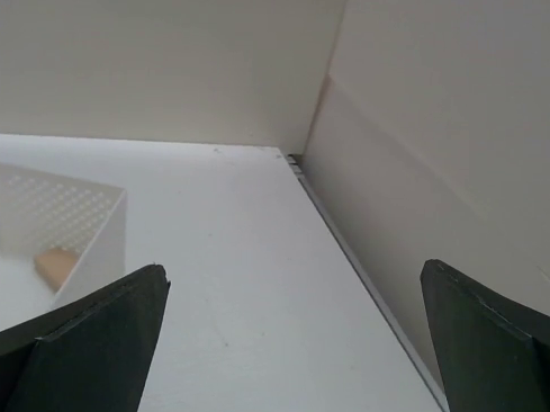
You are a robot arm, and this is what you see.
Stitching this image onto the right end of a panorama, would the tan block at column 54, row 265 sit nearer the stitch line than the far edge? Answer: yes
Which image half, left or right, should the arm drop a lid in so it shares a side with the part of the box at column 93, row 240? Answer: left
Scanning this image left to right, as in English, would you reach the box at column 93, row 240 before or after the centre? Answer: before
